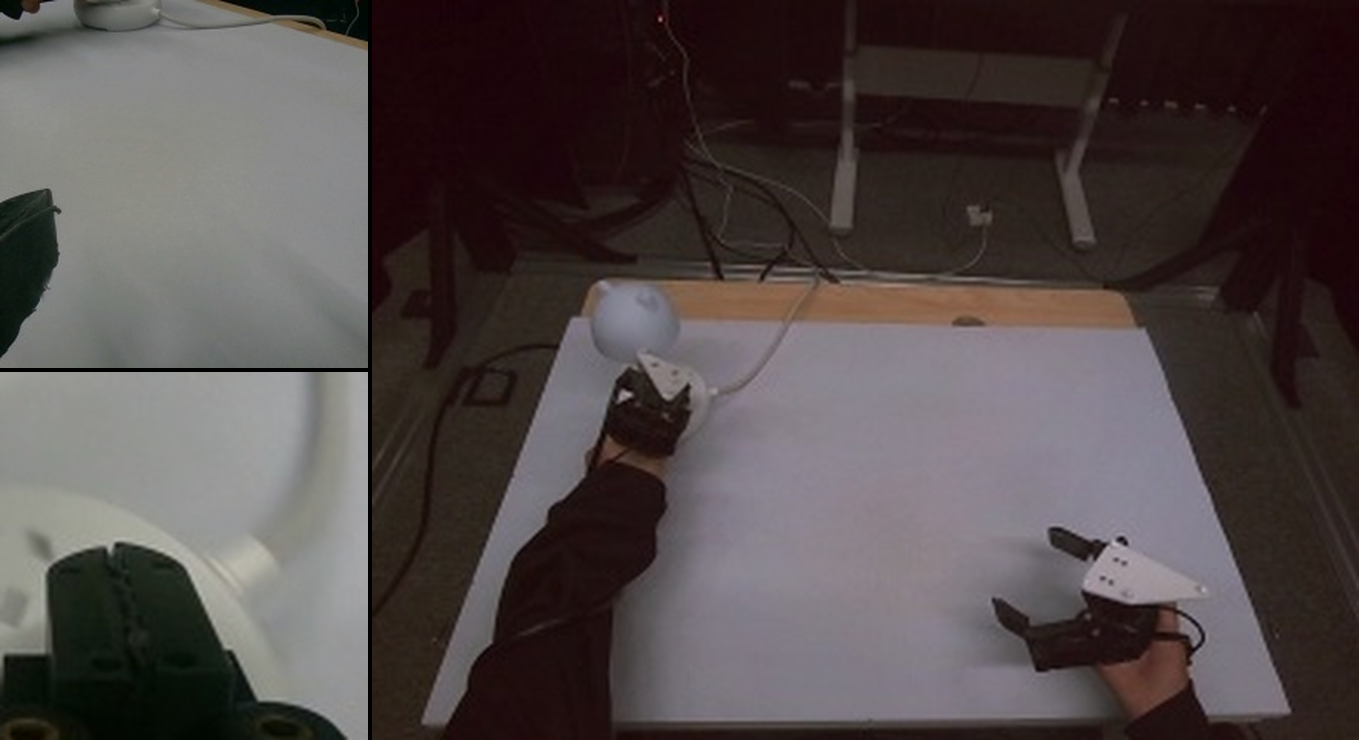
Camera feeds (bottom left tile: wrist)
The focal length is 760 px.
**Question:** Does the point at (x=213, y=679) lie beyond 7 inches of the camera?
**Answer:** No

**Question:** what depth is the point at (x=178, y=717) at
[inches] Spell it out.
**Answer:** Three inches

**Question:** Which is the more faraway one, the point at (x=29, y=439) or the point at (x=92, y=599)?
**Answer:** The point at (x=29, y=439)

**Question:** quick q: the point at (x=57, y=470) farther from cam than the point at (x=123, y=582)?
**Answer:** Yes

